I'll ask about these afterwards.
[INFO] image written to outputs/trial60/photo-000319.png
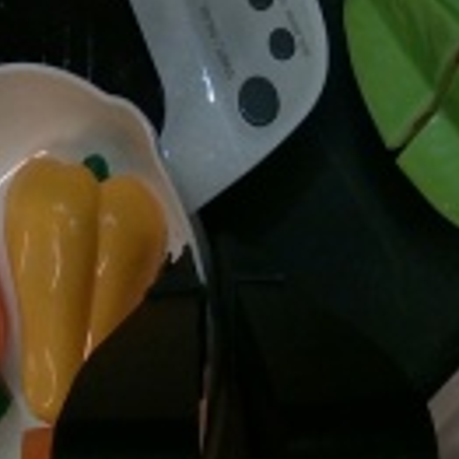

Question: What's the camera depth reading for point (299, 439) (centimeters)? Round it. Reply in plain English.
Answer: Point (299, 439) sits 7 cm from the camera.

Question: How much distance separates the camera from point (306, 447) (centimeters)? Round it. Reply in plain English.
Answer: In this image, the depth of point (306, 447) is roughly 7 cm.

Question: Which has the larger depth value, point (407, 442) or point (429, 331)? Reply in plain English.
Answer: Checking point (407, 442) against point (429, 331), the farther from the camera turns out to be point (429, 331).

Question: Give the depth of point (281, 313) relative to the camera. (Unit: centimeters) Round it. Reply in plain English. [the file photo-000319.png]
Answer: Measured from the camera, point (281, 313) is 10 cm away.

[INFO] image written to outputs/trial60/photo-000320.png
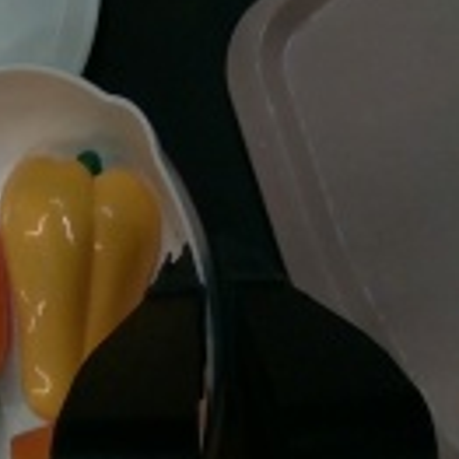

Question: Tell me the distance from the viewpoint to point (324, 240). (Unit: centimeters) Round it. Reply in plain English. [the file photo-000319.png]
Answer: Seen from the camera, point (324, 240) lies at a depth of 19 cm.

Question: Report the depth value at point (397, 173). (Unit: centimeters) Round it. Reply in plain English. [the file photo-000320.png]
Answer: The camera is separated from point (397, 173) by 18 cm.

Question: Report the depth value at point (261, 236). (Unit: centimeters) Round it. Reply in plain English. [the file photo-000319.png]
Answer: Along the camera's viewing axis, point (261, 236) is 19 cm out.

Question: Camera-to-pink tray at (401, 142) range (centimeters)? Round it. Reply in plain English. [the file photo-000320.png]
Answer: Seen from the camera, the pink tray at (401, 142) lies at a depth of 18 cm.

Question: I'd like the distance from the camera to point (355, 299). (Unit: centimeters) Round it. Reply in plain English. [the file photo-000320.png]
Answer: Point (355, 299) is at a depth of 17 cm.

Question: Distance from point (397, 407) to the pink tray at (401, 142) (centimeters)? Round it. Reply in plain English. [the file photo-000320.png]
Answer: Point (397, 407) lies at a distance from the pink tray at (401, 142) of about 11 cm.

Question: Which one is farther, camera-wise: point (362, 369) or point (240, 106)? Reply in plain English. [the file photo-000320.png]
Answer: Of the two, point (362, 369) and point (240, 106), the farther is point (240, 106).

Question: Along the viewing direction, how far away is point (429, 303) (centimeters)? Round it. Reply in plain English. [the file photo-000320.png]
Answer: Looking through the camera, point (429, 303) is about 17 cm away.

